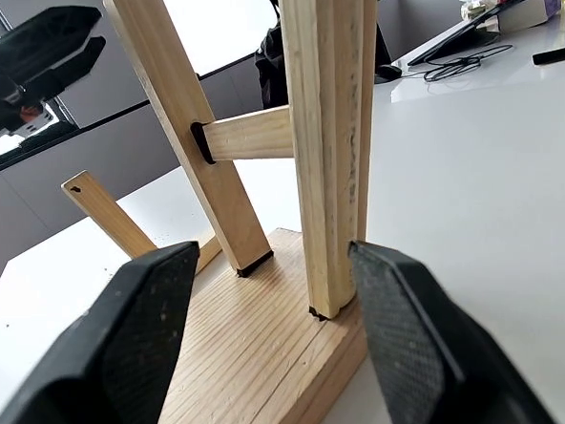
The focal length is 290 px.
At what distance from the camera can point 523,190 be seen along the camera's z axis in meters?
0.236

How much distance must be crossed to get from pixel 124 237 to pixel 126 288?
0.767ft

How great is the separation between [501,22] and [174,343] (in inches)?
39.02

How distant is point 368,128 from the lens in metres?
0.139

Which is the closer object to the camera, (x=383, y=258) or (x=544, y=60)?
(x=383, y=258)

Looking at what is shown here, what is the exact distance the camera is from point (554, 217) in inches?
7.91

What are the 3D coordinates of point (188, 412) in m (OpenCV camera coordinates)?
(-0.051, 0.109, 0.151)

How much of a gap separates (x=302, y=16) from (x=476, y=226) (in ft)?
0.648

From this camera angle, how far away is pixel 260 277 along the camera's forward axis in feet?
0.764

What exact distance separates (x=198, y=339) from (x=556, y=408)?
0.632ft

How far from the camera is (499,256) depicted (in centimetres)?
19.0

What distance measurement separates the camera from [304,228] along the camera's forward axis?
0.153m

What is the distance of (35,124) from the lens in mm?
216

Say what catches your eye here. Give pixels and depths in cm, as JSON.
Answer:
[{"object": "standing leg", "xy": [329, 128], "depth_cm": 12.5}]

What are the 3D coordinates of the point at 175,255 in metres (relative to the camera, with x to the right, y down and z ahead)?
(-0.032, 0.013, 0.085)

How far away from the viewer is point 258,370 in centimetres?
15.9

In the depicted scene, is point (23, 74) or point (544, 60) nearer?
point (23, 74)

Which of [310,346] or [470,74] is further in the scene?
[470,74]
